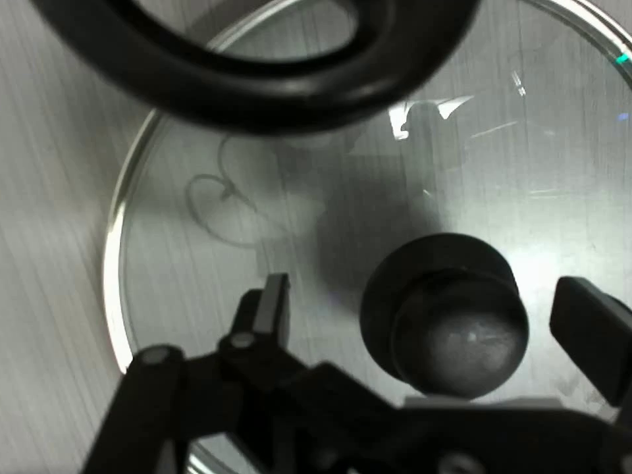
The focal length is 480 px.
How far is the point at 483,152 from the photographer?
195mm

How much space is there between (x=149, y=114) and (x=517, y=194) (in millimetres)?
149

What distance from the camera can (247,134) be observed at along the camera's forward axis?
80mm

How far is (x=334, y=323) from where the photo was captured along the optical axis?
0.207 m

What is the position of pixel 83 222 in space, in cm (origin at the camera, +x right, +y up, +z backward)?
(-8.9, 0.6, -18.9)

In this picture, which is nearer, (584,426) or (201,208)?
(584,426)

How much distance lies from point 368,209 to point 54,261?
0.125 metres

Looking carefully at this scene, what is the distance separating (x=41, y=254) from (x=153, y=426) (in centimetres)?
13.1

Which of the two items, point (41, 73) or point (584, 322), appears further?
point (41, 73)

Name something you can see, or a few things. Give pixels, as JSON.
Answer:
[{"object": "see-through lid", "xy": [571, 171]}]

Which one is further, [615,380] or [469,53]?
[469,53]

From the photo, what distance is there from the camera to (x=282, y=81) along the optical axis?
0.075 metres

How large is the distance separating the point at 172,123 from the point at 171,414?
0.121 meters

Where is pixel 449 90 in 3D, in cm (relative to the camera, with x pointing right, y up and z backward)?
(5.2, 5.7, -18.8)

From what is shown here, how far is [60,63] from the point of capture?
175 millimetres

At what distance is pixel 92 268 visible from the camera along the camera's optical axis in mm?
193

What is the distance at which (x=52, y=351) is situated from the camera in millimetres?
200

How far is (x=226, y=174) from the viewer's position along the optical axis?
0.188 m
